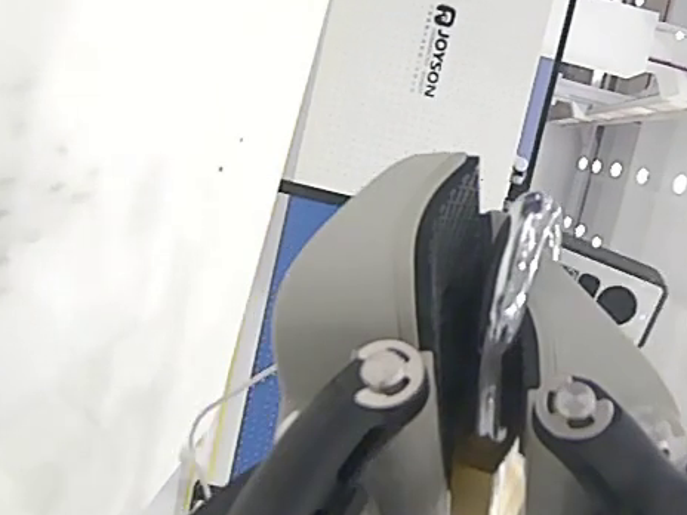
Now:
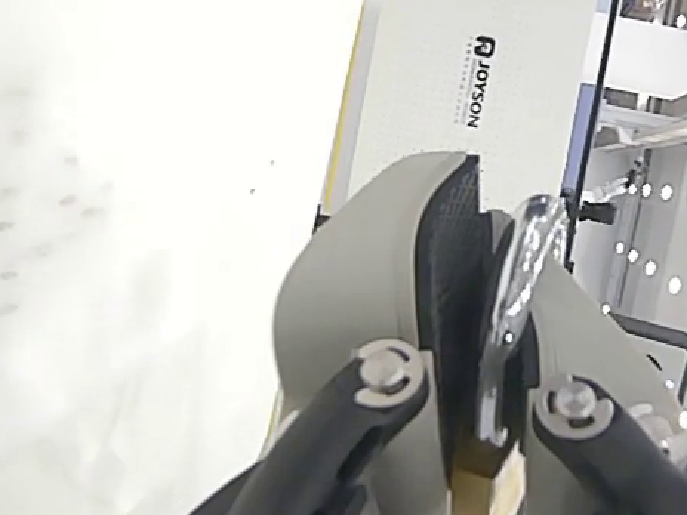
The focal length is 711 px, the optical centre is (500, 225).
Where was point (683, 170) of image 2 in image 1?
[633, 149]
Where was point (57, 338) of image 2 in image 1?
[39, 318]
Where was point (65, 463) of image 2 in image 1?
[39, 438]
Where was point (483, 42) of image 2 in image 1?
[444, 11]
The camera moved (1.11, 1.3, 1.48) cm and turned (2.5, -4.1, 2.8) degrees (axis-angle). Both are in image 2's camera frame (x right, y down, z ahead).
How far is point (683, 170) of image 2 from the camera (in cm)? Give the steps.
Same point in image 1: (633, 149)
Lens distortion: small
Without the rotation = (633, 149) rotated by (-2.5, 4.1, -2.8) degrees = (683, 172)
Parallax in y = 172 - 170 = 2 px, too small to triangulate
Depth by eye ~ 977.7 cm
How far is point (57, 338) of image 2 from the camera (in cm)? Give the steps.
Same point in image 1: (39, 318)
Lens distortion: too large to triangulate
Depth by eye ~ 25.5 cm
